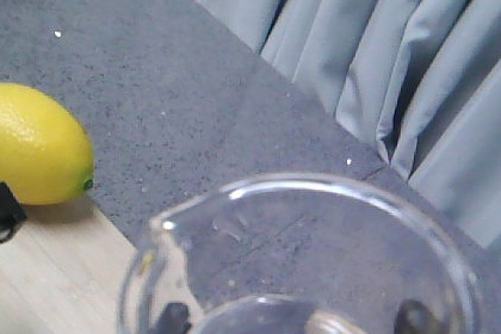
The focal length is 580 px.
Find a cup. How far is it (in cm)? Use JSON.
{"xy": [298, 320], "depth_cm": 12.8}
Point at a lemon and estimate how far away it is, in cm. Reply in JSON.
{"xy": [6, 133], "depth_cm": 31.7}
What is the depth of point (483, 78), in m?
0.553
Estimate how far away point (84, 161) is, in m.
0.337
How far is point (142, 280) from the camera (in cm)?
9.3
